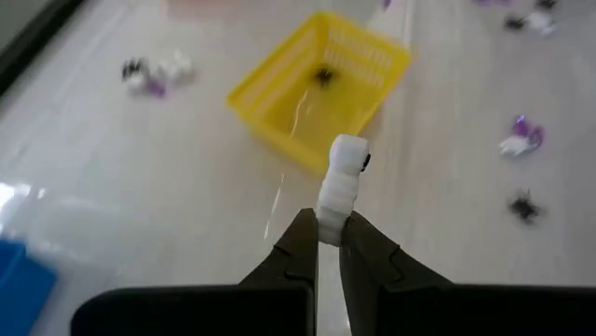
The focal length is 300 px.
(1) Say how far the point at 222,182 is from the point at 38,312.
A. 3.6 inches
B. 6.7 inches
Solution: B
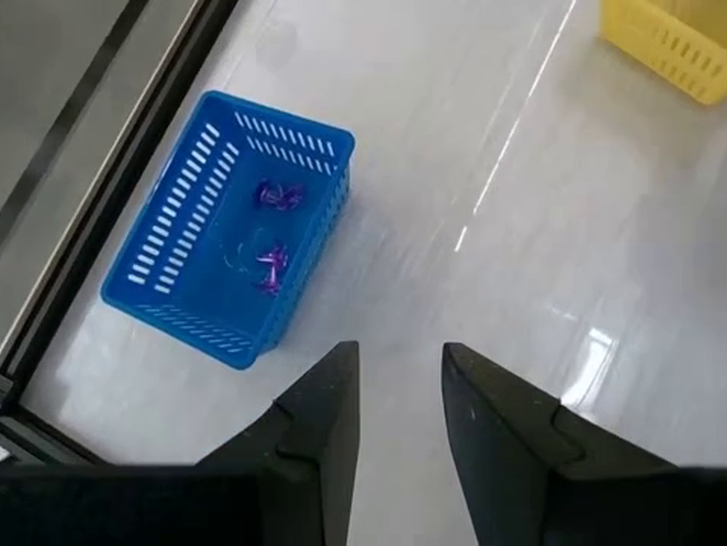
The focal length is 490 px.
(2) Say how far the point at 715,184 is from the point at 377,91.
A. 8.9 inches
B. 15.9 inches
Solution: A
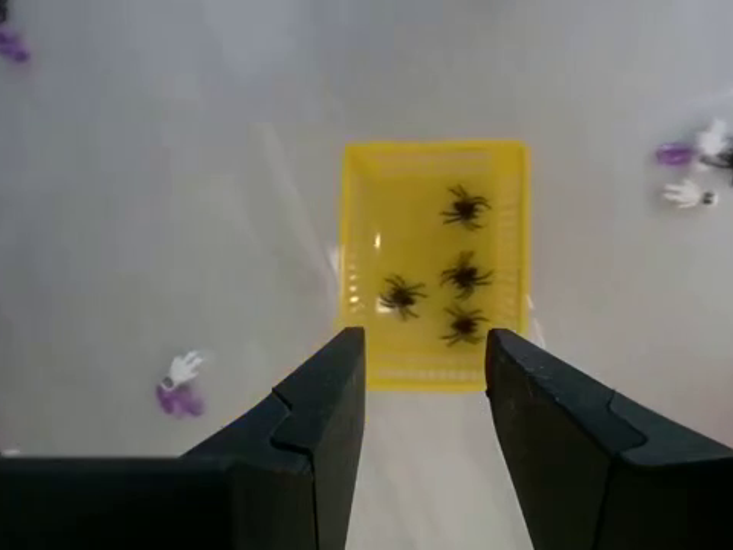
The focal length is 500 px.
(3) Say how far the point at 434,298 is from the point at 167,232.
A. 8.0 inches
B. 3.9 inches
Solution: A
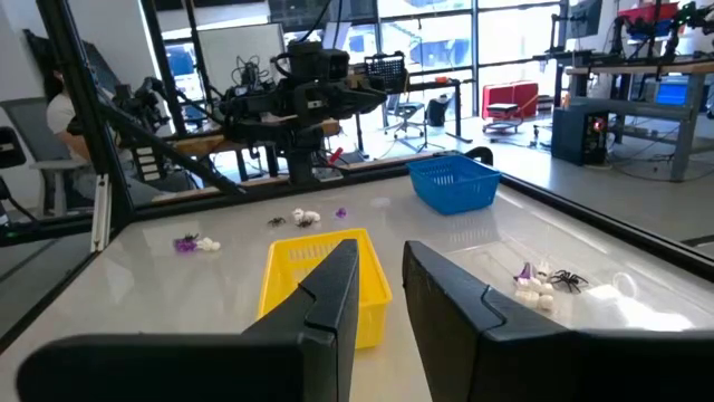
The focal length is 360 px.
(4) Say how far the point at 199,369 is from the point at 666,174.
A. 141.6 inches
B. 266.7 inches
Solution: A
